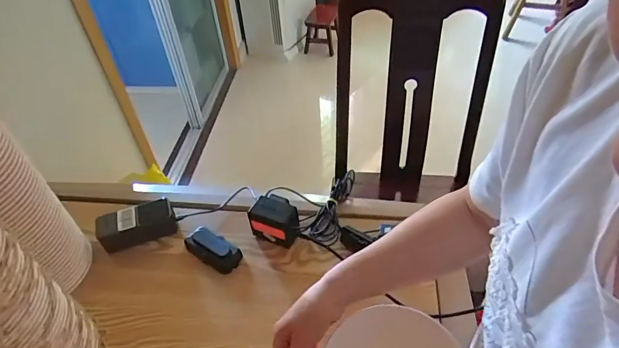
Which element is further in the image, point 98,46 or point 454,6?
point 98,46

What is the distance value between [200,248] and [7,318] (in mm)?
308

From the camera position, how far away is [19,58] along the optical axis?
51.83 inches

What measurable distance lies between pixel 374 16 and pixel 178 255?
775mm

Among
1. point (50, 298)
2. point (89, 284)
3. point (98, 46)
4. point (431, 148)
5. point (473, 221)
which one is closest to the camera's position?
point (473, 221)

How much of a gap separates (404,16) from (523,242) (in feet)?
2.811

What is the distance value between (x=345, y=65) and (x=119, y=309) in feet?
2.744

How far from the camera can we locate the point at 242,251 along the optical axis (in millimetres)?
727

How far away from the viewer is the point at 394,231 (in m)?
0.493

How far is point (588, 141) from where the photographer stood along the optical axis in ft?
0.896

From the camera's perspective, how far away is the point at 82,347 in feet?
1.882

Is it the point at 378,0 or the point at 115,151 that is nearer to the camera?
the point at 378,0

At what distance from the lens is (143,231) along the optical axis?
73.9 cm

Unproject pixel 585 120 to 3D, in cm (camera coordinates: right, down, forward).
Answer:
(18.7, -3.6, 27.6)

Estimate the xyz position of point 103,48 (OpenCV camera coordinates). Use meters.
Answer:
(-0.777, -0.474, 1.558)

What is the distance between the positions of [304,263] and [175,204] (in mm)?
298

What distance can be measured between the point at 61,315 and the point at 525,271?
55.2 centimetres

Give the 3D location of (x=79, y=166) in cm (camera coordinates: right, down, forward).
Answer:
(-86.4, -3.0, 154.5)

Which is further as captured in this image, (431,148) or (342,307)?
(431,148)

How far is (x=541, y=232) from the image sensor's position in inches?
11.80

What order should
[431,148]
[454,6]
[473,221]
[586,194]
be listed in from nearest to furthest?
1. [586,194]
2. [473,221]
3. [454,6]
4. [431,148]

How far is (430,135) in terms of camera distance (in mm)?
1256

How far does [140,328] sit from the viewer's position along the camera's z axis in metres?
0.641
